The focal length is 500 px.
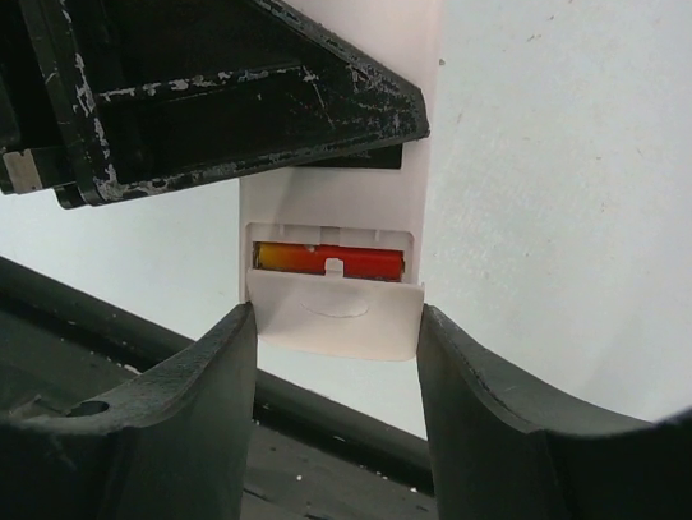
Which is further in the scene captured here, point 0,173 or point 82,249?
point 82,249

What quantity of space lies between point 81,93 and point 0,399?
37.4cm

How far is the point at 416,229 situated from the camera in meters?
0.139

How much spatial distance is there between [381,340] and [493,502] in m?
0.075

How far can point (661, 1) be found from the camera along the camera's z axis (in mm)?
302

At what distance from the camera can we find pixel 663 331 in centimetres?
35.3

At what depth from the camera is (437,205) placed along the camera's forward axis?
33.9 centimetres

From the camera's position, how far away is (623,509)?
44 millimetres

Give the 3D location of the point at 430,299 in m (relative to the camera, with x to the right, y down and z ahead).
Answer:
(0.060, 0.028, 0.356)

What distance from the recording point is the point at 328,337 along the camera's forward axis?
14.7cm

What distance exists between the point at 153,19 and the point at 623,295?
1.125 ft

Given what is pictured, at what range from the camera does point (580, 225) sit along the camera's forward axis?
33.8 cm

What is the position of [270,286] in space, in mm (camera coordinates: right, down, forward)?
(-22, 8, 145)

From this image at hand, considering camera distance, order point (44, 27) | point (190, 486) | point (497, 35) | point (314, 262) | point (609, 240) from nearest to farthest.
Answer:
1. point (190, 486)
2. point (44, 27)
3. point (314, 262)
4. point (497, 35)
5. point (609, 240)

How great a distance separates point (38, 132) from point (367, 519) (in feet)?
1.253

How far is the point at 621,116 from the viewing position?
0.319 m

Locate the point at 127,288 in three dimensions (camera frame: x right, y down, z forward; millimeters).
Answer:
(-161, 21, 365)

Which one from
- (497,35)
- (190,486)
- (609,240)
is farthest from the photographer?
(609,240)

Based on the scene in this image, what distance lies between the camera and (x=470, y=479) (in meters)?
0.083

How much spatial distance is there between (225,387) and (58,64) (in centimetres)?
8.1

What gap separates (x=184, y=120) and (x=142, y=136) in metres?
0.011

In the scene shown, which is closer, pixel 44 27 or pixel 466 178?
pixel 44 27

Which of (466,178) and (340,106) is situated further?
(466,178)
